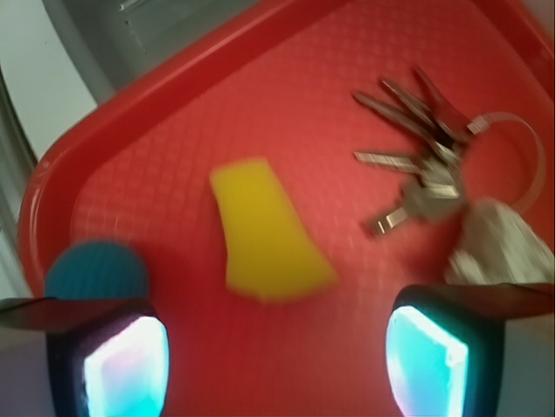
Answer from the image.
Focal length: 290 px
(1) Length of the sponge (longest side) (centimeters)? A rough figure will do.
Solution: 6 centimetres
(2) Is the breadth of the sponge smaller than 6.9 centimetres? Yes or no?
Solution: yes
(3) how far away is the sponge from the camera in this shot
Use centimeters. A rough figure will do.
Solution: 11 centimetres
